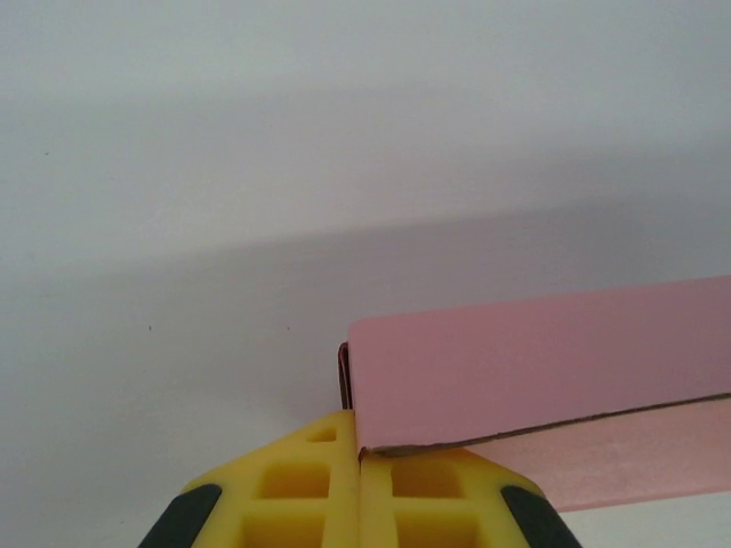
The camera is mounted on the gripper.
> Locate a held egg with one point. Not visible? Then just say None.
None
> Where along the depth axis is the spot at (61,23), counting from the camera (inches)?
I'd estimate 8.9 inches.
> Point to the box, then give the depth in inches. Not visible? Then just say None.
(538,364), 3.3 inches
